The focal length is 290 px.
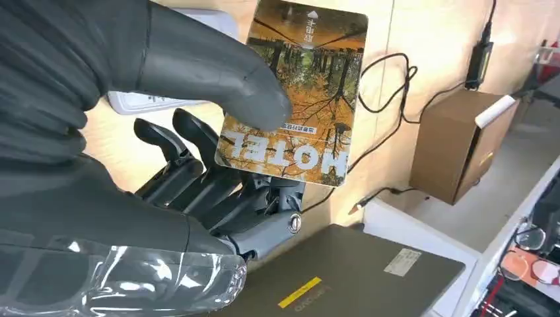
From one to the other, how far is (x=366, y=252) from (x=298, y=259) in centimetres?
11.4

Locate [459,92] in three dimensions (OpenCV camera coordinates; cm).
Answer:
(45.6, -17.5, 72.2)

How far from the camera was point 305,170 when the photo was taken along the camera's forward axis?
0.391 feet

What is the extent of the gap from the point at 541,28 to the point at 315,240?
114.6 cm

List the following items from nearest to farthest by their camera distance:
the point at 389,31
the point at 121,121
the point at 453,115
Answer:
the point at 121,121
the point at 389,31
the point at 453,115

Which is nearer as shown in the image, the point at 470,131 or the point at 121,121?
the point at 121,121

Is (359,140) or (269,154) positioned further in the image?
(359,140)

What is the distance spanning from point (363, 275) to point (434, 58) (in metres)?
0.47

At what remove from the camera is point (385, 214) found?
1.999 feet

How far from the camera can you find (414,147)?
0.71 m

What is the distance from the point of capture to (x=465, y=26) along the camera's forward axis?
62.5cm

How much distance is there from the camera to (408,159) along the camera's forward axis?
712mm

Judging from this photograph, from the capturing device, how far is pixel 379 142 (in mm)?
588

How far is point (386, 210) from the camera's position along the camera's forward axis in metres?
0.60

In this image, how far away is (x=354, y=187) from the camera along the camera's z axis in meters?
0.60

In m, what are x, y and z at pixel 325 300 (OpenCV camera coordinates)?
(0.059, 0.183, 0.372)

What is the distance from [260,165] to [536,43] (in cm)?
139.5

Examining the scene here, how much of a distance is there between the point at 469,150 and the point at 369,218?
262 millimetres

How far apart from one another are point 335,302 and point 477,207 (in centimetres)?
74.0

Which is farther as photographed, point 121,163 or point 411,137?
point 411,137

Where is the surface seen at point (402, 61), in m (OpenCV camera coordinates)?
(0.226, -0.185, 0.525)

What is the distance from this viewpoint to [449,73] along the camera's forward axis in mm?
666

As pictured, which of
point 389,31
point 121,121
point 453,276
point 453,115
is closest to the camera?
point 121,121
